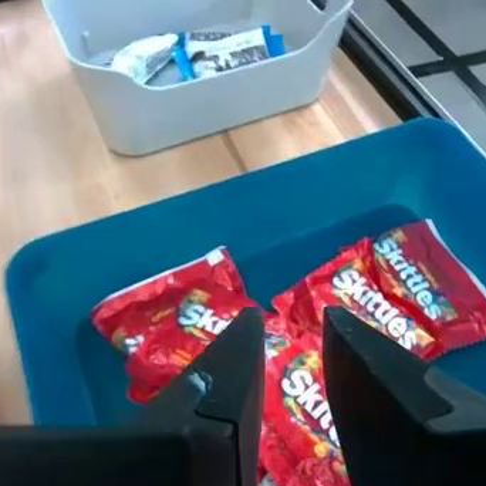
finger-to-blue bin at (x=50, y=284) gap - 16.7 cm
